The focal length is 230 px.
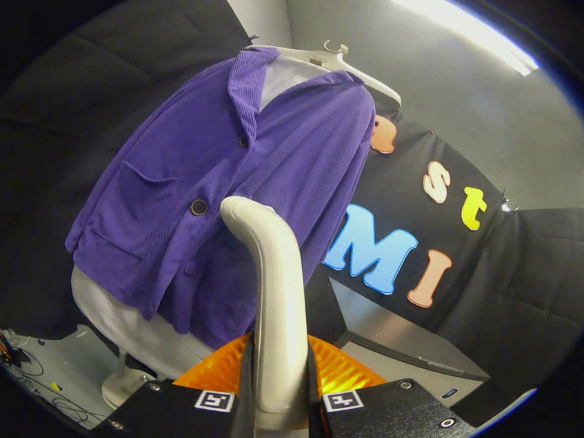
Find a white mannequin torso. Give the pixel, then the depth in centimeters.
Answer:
(134, 327), 26.1 centimeters

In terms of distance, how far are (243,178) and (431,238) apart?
941 mm

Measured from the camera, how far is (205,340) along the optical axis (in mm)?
279

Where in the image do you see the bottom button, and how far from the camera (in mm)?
[198,207], 263 mm

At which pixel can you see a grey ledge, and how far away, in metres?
(403, 341), 0.335 metres

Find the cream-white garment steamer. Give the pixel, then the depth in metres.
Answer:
(276,299), 0.119 metres

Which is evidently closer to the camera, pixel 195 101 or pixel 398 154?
pixel 195 101

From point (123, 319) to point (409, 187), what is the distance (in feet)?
3.595

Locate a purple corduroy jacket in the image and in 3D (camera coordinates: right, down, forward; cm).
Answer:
[238, 189], at (-6.5, -4.3, 27.1)

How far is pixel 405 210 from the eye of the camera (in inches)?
35.21

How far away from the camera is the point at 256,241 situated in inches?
6.02

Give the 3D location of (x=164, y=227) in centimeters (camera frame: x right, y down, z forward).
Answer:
(-16.2, 0.9, 25.6)

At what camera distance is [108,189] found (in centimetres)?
27.6

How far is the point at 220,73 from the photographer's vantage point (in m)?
0.298

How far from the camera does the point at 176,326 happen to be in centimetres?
25.3

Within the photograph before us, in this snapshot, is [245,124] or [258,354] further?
[245,124]

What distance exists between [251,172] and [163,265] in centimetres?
17.3

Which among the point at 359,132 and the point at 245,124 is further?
the point at 359,132

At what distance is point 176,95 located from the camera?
31.0 centimetres

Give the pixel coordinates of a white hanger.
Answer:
(338,61)

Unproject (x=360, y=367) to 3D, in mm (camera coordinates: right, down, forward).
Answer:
(35, 81, 83)

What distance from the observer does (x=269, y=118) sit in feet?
1.003

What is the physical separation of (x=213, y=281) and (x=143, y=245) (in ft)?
0.385
